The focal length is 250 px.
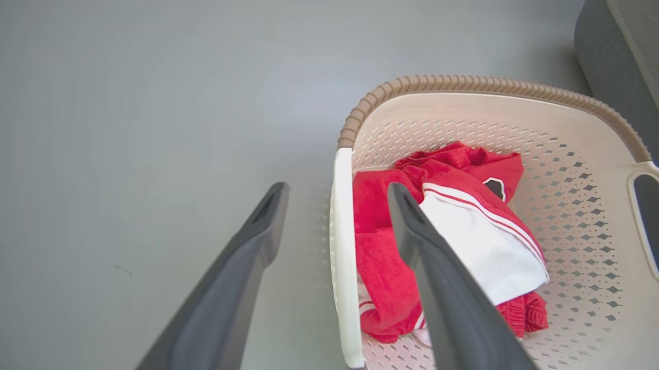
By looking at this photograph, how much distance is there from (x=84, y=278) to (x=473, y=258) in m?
0.354

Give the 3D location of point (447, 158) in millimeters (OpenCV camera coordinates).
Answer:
(117, -18, 243)

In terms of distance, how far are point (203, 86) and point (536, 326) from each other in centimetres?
41.6

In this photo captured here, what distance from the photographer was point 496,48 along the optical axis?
0.417 metres

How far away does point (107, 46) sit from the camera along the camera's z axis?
0.902 ft

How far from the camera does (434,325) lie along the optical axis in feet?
0.216

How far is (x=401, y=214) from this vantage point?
3.55 inches

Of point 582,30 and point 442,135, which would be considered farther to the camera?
point 582,30

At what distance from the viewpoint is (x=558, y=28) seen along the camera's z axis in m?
0.451

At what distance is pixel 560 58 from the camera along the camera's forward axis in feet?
1.431

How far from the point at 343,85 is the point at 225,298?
31.3cm

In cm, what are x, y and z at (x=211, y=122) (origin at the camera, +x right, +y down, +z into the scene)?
(-13.0, -6.1, 28.0)

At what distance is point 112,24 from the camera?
282 millimetres

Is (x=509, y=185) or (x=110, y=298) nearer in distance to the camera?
(x=110, y=298)

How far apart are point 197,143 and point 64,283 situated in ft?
0.580

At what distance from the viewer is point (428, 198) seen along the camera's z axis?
221 millimetres

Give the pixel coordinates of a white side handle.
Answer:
(342,257)

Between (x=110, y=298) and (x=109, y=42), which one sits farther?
(x=109, y=42)
